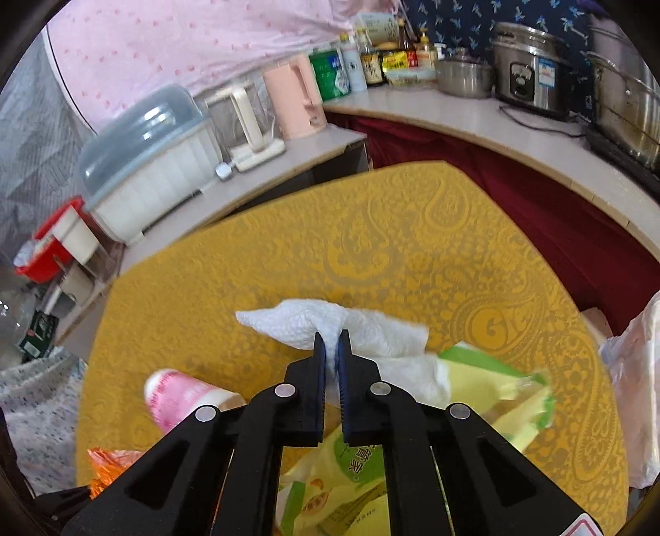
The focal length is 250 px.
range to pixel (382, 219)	0.295m.
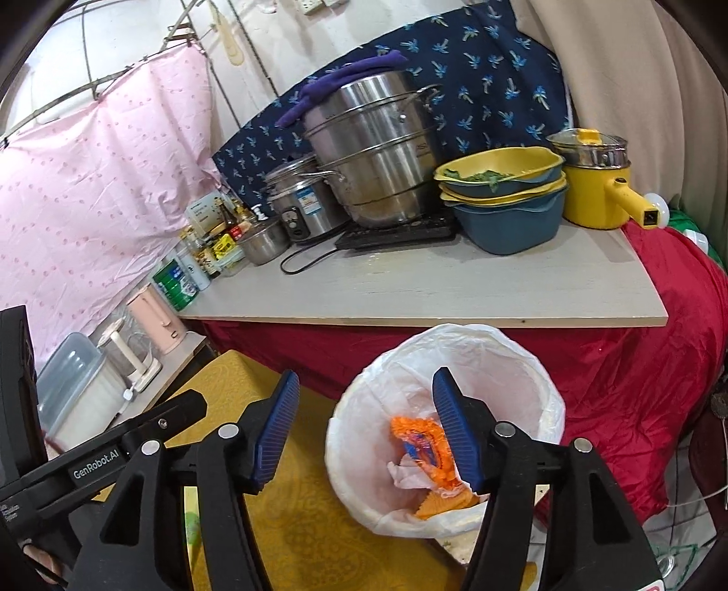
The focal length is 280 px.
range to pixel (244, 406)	0.422m.
